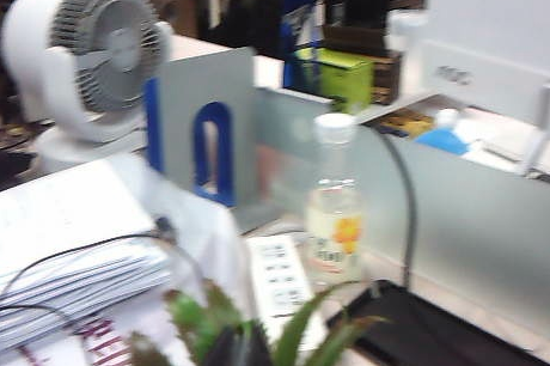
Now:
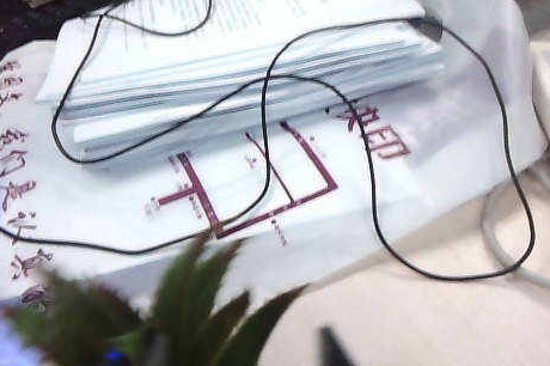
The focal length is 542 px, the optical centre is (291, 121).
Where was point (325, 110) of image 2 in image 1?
[63, 329]
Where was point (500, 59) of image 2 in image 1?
[214, 261]
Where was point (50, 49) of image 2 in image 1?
out of view
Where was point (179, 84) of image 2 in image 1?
out of view
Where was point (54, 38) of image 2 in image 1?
out of view
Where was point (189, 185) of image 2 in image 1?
out of view
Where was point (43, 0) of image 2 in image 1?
out of view
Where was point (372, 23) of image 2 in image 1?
[106, 242]
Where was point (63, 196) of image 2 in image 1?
out of view
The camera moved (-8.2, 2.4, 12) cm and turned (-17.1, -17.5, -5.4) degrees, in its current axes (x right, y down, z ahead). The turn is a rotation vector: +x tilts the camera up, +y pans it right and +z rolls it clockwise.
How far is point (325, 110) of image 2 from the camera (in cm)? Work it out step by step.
Match in image 1: (63, 329)
Lens distortion: small
With the camera's turn undone = (63, 329) rotated by (17.1, 17.5, 5.4) degrees = (240, 137)
Shift in x = 240 - 325 = -85 px
Pixels from centre = 240 - 291 = -51 px
Depth = (focal length * move right - pixels from centre * move ahead) / shift = (542 * (-8.2) - (-51) * 12) / (-85) = (-4444.4 - (-612)) / (-85) = -3832.4 / (-85) = 45.1 cm
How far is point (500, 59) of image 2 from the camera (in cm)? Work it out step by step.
Match in image 1: (214, 261)
Lens distortion: small
With the camera's turn undone = (214, 261) rotated by (17.1, 17.5, 5.4) degrees = (377, 96)
Shift in x = 377 - 500 = -123 px
Pixels from centre = 377 - 291 = 86 px
Depth = (focal length * move right - pixels from centre * move ahead) / shift = (542 * (-8.2) - 86 * 12) / (-123) = (-4444.4 - 1032) / (-123) = -5476.4 / (-123) = 44.5 cm
